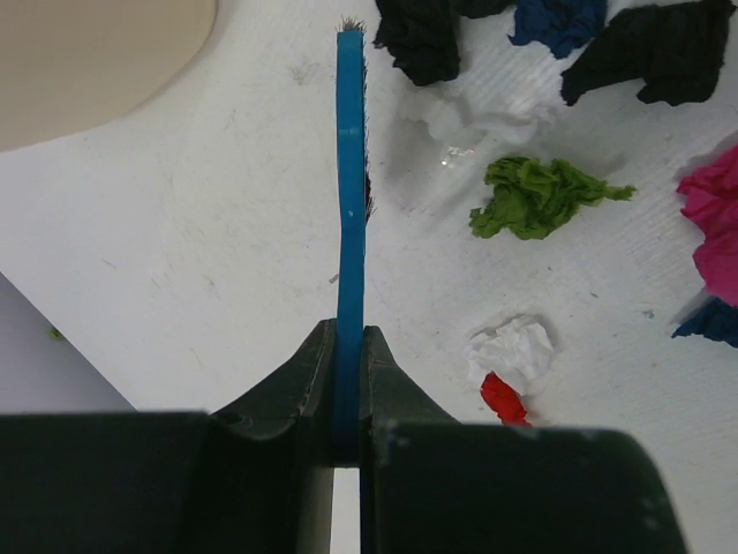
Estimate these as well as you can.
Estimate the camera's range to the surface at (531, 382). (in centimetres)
The depth is 28 centimetres.
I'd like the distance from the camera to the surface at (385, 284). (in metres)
The surface at (385, 284) sits about 0.29 metres away.
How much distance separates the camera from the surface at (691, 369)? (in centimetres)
23 centimetres from the camera.
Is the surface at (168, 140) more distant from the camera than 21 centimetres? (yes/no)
yes
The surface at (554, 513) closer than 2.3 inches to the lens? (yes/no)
yes
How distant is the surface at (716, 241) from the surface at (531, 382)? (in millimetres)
Around 131 millimetres.
